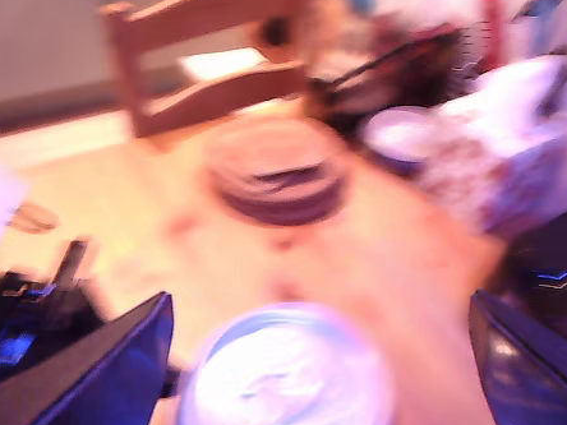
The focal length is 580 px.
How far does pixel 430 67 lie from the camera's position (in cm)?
83.3

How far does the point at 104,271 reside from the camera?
2.085 ft

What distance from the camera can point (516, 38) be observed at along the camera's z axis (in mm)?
650

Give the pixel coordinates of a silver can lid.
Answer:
[286, 397]

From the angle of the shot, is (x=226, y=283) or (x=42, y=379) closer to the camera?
(x=42, y=379)

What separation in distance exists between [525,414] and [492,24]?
25.95 inches

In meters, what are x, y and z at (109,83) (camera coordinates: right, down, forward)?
(-0.634, -0.471, 2.127)

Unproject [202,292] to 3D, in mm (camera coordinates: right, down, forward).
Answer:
(-85, 84, 617)

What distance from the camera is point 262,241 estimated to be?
2.208 feet

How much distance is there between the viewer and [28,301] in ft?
1.054

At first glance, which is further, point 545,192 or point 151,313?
point 545,192

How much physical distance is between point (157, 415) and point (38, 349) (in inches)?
9.06

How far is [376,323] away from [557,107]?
0.335 metres

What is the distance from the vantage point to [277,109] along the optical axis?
0.909 meters

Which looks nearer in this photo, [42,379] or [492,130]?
[42,379]

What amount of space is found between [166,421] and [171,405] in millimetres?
14

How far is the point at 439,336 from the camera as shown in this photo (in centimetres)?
58.7

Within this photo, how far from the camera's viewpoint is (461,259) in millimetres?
664
